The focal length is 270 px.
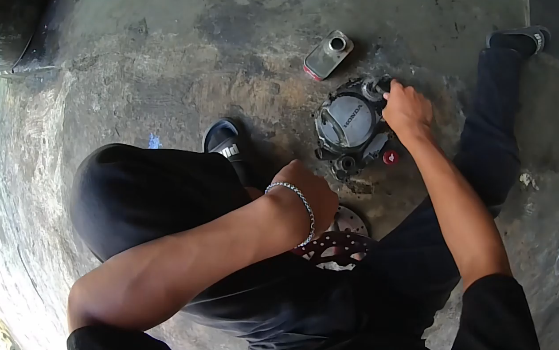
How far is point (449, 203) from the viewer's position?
32.0 cm

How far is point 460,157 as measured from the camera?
0.47m

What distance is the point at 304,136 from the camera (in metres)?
0.66

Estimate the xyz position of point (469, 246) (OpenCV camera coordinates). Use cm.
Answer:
(23.7, 9.2, 27.6)

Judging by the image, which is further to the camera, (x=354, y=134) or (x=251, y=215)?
(x=354, y=134)

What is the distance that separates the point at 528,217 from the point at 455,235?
736mm

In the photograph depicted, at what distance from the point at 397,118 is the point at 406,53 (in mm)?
310

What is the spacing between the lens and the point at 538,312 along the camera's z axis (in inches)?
28.87

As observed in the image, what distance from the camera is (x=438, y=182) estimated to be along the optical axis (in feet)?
1.12

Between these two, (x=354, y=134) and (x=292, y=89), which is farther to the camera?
(x=292, y=89)

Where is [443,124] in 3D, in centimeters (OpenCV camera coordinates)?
(43.6, -14.1, 63.1)

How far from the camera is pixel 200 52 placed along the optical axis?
2.068ft

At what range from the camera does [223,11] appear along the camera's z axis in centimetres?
60.4

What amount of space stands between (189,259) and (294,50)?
0.56 metres

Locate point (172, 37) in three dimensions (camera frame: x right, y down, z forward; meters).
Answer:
(-0.297, -0.357, 0.621)

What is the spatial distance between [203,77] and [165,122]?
15.4 centimetres

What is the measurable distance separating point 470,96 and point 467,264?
567 mm

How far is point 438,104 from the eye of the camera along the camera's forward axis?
2.054 feet

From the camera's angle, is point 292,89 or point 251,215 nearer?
point 251,215

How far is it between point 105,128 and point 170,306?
26.00 inches

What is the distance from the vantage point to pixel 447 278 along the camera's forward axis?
40.1 cm
